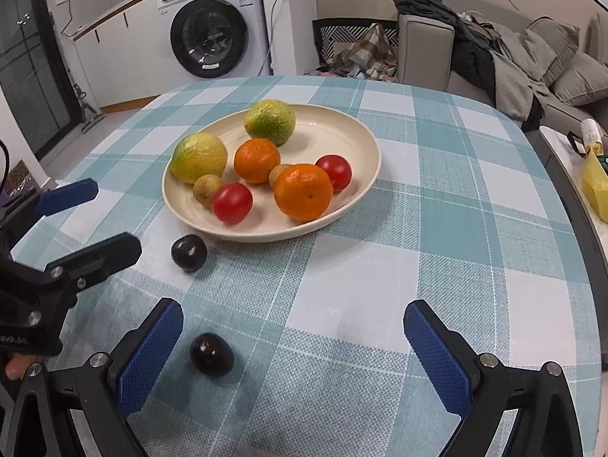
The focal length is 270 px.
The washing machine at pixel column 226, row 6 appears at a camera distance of 90.5 centimetres.
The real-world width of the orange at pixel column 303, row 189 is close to 4.0 centimetres.
